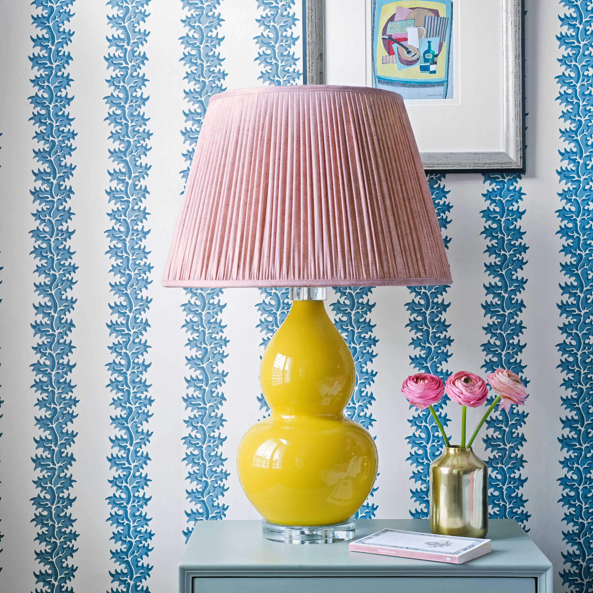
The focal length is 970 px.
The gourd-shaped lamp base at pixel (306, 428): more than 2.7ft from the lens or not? yes
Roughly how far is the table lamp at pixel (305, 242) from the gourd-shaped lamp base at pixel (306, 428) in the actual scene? 1ft
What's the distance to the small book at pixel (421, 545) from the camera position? 5ft
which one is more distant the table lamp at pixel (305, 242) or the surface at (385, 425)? the surface at (385, 425)
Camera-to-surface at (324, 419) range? 5ft
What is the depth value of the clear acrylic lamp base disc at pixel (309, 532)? 5ft
